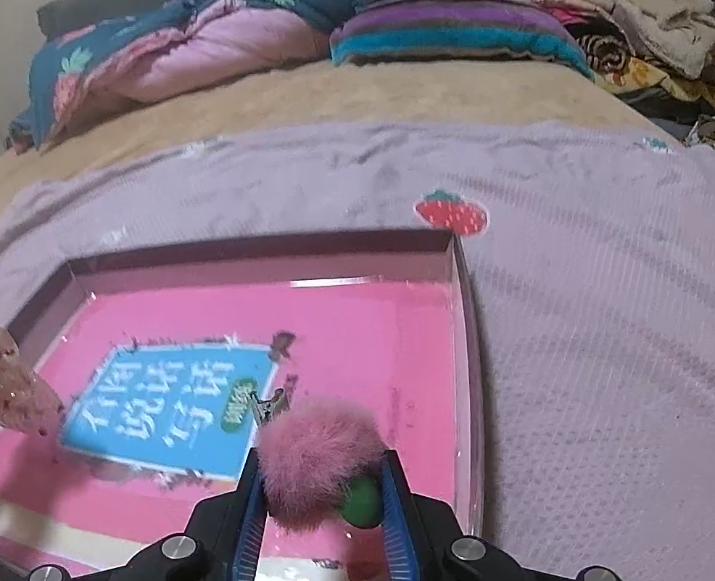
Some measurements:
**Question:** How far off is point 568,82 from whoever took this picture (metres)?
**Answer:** Estimated at 0.749 metres.

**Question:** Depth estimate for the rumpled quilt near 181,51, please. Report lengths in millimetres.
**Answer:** The camera is 1013 millimetres from the rumpled quilt near 181,51.

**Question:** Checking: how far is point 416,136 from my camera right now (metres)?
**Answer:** 0.485 metres.

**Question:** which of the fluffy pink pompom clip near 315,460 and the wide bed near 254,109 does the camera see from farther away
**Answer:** That would be the wide bed.

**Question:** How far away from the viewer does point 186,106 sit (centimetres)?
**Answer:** I'd estimate 93.3 centimetres.

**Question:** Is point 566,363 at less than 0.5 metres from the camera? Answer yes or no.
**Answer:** yes

